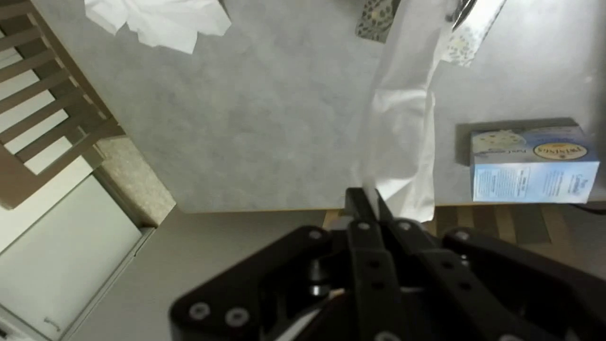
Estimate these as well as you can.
Question: what is distance of the tissue at (402, 133) to the camera
[centimeters]
Answer: 16.9 centimeters

Question: Could you check which is nearer to the camera, the box at (462, 45) or the point at (251, 267)?
Answer: the point at (251, 267)

Question: Which of these two is further from the camera: the point at (480, 227), the point at (241, 288)?
Answer: the point at (480, 227)

